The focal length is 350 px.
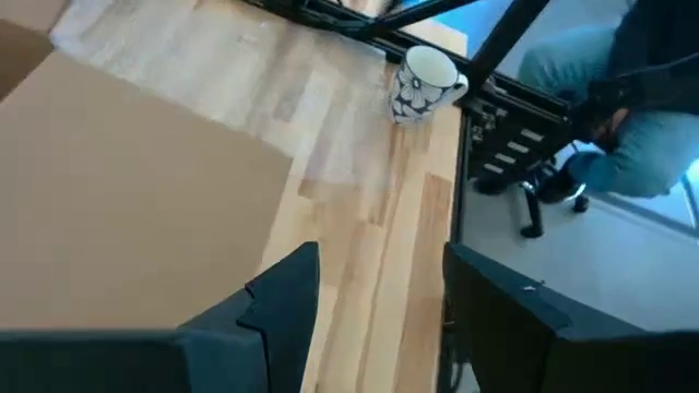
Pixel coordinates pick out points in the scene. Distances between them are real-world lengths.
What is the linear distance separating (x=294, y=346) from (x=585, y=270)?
1875mm

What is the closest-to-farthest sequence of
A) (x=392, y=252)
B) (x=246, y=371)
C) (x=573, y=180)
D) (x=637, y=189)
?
(x=246, y=371) → (x=392, y=252) → (x=637, y=189) → (x=573, y=180)

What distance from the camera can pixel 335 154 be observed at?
52.6 cm

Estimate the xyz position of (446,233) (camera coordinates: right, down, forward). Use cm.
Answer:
(13.8, 4.9, 51.7)

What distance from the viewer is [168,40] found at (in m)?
0.54

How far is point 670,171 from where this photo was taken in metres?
1.01

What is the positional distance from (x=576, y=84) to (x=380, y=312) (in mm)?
1046

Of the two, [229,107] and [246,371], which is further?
[229,107]

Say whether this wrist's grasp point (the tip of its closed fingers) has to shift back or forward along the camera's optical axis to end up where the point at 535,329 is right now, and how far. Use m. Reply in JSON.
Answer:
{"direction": "back", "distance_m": 0.048}

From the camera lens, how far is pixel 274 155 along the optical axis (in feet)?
0.63

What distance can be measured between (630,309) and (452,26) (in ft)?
5.10

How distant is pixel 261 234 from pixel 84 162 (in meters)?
0.09

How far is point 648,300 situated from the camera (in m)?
1.62

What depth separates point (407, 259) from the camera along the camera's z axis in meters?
0.48

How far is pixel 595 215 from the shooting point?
5.821ft

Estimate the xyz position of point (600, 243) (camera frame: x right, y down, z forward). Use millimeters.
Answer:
(1198, 213, 1690)

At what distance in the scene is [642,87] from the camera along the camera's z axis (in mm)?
587

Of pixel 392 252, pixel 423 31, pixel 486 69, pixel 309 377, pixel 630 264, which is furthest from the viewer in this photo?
pixel 630 264

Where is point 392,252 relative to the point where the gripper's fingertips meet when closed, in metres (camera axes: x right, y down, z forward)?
(0.045, 0.052, 0.369)

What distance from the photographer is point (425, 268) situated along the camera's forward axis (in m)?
0.48

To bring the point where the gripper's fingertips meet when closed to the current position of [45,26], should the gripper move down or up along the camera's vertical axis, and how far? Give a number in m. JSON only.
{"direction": "up", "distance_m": 0.103}

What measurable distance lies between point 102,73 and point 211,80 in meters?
0.38

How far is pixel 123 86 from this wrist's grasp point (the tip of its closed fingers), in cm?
16.1

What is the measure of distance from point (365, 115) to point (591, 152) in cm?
112.3

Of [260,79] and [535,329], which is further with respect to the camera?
[260,79]

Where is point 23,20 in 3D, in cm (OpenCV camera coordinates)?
(-15.7, -8.6, 16.8)
